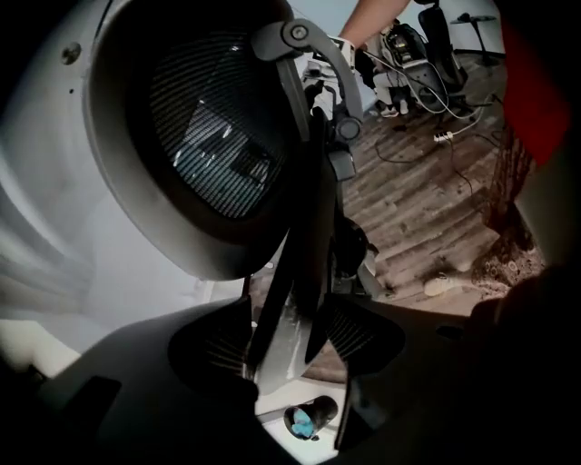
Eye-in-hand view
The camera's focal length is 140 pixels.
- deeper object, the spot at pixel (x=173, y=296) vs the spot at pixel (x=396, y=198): The spot at pixel (x=173, y=296).
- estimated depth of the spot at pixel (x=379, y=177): 1.18 meters.
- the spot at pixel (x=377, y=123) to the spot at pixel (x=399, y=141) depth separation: 0.36 meters.
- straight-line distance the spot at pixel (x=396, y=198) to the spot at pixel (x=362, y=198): 0.34 meters.
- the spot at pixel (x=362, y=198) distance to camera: 1.26 meters.
